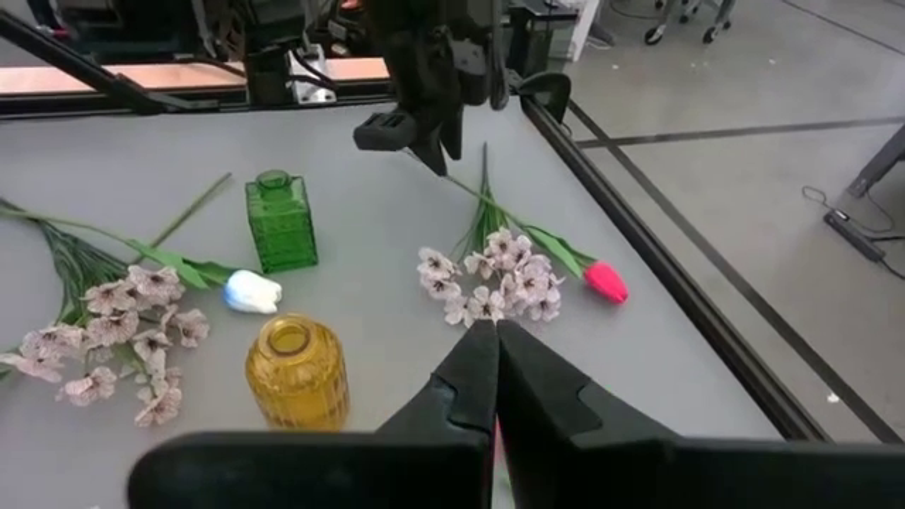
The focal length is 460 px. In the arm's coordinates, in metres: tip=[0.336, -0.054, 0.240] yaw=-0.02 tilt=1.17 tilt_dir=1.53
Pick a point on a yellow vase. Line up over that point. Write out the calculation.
Yellow vase: at (293, 362)
Spot straight below the gripper: below the image
Gap right in the image ~ -0.099 m
Gap up in the image ~ 0.086 m
Image right, in the arm's axes = (cos(yaw), sin(yaw)) = (cos(-0.02), sin(-0.02)) = (1.000, -0.020)
Image up, in the arm's axes = (-sin(yaw), cos(yaw)) = (0.020, 1.000)
Move = gap right * image right + gap up * image up = -0.099 * (1.000, -0.020) + 0.086 * (0.020, 1.000) = (-0.097, 0.088) m
New position = tip + move = (0.336, -0.054) + (-0.097, 0.088) = (0.239, 0.034) m
Length of the move = sqrt((-0.097)**2 + 0.088**2) = 0.131 m
Lined up to begin with (within 0.02 m)? 0.131 >= 0.02, so no
